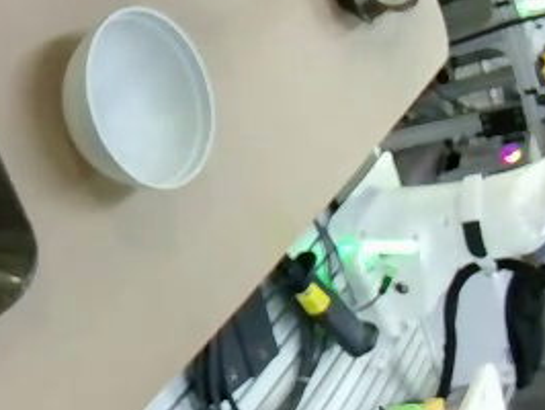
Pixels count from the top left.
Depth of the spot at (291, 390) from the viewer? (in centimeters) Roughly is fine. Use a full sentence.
The spot at (291, 390) lies at roughly 87 cm from the camera.
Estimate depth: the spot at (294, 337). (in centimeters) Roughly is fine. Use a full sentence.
The spot at (294, 337) appears at a camera distance of 88 cm.
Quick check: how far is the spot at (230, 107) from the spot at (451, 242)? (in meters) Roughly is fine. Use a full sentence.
The spot at (451, 242) lies at a distance from the spot at (230, 107) of about 0.44 m.
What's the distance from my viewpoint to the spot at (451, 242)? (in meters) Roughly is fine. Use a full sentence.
The distance from the camera to the spot at (451, 242) is 0.93 m.
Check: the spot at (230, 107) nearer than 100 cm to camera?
Yes.
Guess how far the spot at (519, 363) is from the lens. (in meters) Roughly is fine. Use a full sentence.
The spot at (519, 363) is at a depth of 2.61 m.
